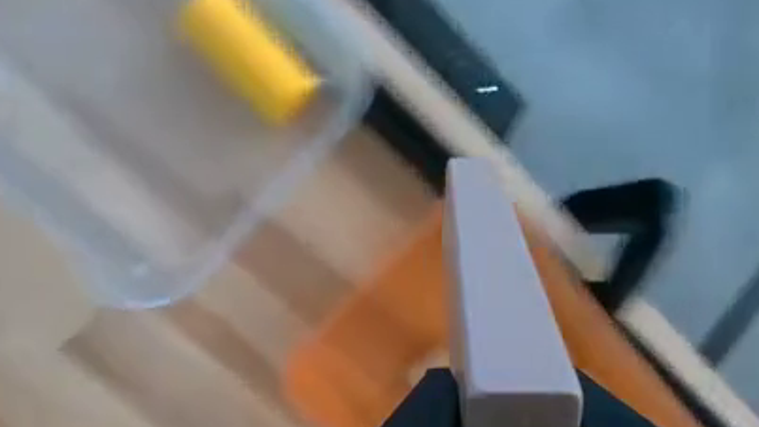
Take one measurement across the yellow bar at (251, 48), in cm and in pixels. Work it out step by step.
Real span: about 3.2 cm
Edge pixels: (222, 76), (271, 30)
Span in the image = sqrt((271 - 222)^2 + (76 - 30)^2) = 67 px
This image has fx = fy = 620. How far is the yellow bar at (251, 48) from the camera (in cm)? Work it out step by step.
Depth = focal length * real span / span in the image = 620 * 3.2 / 67 = 29.6 cm
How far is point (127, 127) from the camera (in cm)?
29.6
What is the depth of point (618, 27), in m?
1.333
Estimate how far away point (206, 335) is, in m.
0.309
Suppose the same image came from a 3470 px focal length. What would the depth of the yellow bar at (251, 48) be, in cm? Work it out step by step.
Depth = focal length * real span / span in the image = 3470 * 3.2 / 67 = 165.7 cm
